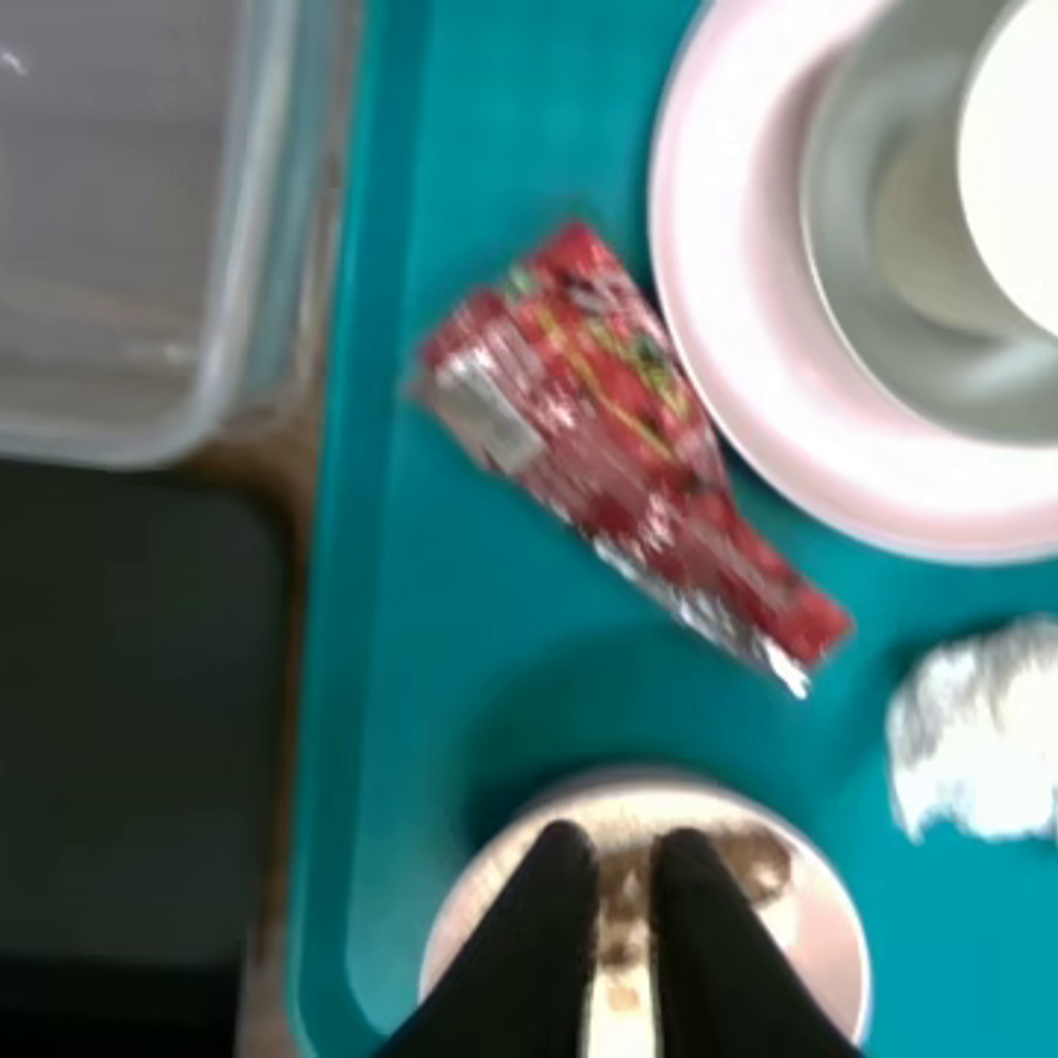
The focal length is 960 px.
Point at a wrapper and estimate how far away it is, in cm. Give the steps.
Position in the image: (624, 471)
Opposite edges: (488, 289), (790, 691)
Apparent size = sqrt((790 - 488)^2 + (691 - 289)^2) = 503 px
Physical size ≈ 13.3 cm
Distance from the camera = focal length * physical size / apparent size = 960 * 13.3 / 503 = 25.4 cm
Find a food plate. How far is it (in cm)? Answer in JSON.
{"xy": [815, 912], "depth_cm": 26.8}
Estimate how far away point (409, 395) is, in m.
0.27
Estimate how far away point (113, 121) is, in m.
0.26
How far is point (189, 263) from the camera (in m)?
0.26
